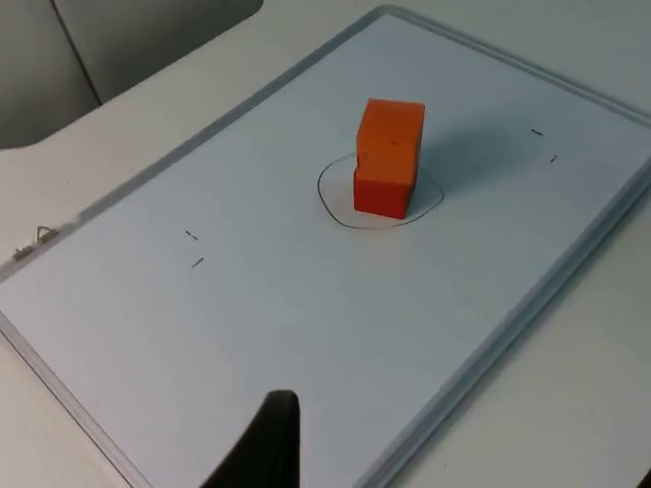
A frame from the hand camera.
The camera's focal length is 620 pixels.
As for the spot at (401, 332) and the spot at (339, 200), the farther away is the spot at (339, 200).
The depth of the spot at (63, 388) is 51.1 cm.
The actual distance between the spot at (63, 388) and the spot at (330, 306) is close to 22.7 cm.
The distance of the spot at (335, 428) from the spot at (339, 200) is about 23.0 cm.
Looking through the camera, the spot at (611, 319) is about 51.5 cm away.
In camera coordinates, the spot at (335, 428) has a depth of 47.2 cm.
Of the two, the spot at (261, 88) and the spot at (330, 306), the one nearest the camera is the spot at (330, 306).
